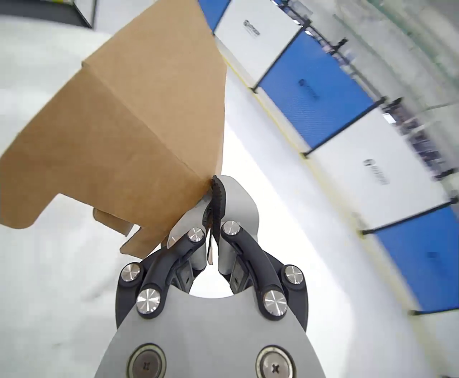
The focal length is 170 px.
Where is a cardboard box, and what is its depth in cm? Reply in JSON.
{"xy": [129, 139], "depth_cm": 7.5}
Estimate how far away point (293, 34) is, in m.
2.210
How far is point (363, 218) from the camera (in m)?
2.421
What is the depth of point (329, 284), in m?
0.421
